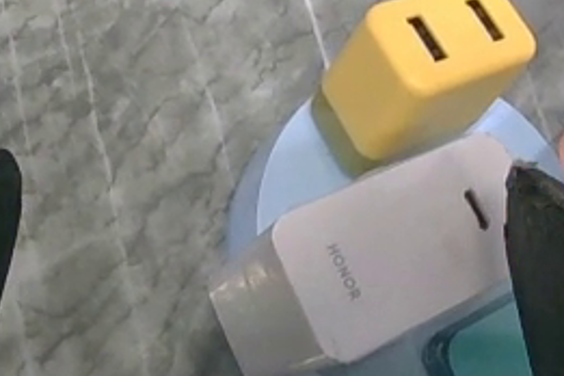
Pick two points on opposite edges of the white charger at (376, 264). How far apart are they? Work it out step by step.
Actual span ≈ 2.8 cm
Edge pixels: (341, 189), (408, 330)
Apparent span = sqrt((408 - 341)^2 + (330 - 189)^2) = 156 px
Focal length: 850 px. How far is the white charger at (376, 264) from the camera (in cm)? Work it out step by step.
Depth = focal length * actual span / apparent span = 850 * 2.8 / 156 = 15.3 cm
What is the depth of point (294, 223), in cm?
15.4
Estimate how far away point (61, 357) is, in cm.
21.0
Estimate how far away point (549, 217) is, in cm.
12.5
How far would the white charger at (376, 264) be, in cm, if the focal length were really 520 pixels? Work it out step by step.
Depth = focal length * actual span / apparent span = 520 * 2.8 / 156 = 9.3 cm
